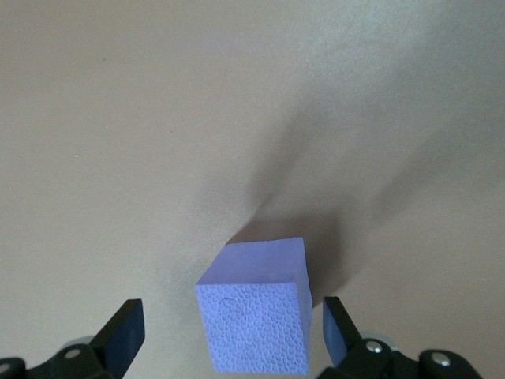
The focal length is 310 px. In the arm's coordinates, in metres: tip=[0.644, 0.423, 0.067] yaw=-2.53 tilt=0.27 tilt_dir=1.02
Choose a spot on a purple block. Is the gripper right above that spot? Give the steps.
Purple block: pixel (253, 292)
Spot straight below the gripper: (239, 293)
Gap right in the image ≈ 0.009 m
Gap up in the image ≈ 0.001 m
Image right, in the arm's axes = (cos(yaw), sin(yaw)) = (cos(-2.53), sin(-2.53)) = (-0.819, -0.574)
Image up, in the arm's axes = (-sin(yaw), cos(yaw)) = (0.574, -0.819)
Move = gap right × image right + gap up × image up = 0.009 × (-0.819, -0.574) + 0.001 × (0.574, -0.819) = (-0.007, -0.006) m
Target = tip + move = (0.644, 0.423) + (-0.007, -0.006) = (0.637, 0.417) m
Distance to move = √((-0.007)² + (-0.006)²) = 0.009 m
Lined up (within 0.02 m)? 0.009 < 0.02, so yes
